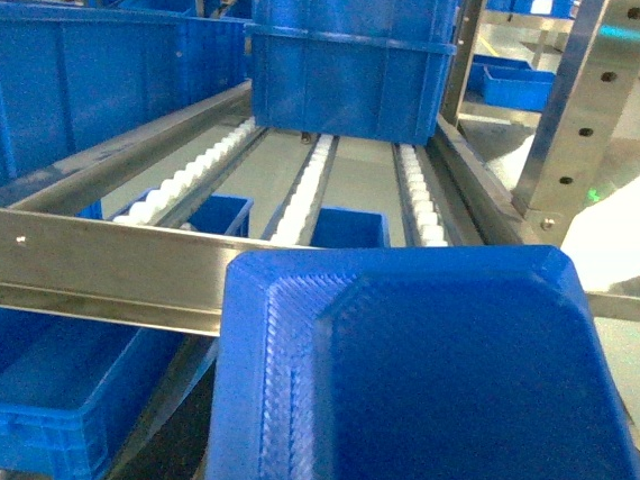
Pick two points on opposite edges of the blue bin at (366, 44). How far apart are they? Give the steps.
Actual size ≈ 33.2 cm
Edge pixels: (252, 37), (455, 50)
Size in pixels = √((455 − 252)² + (50 − 37)²) = 203 px
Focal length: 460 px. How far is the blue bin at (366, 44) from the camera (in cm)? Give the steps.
Depth = focal length × actual size ÷ size in pixels = 460 × 33.2 ÷ 203 = 75.2 cm
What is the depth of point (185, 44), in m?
0.817
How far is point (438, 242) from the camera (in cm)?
45.9
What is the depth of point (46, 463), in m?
0.689
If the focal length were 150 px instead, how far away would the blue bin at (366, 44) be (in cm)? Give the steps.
Depth = focal length × actual size ÷ size in pixels = 150 × 33.2 ÷ 203 = 24.5 cm
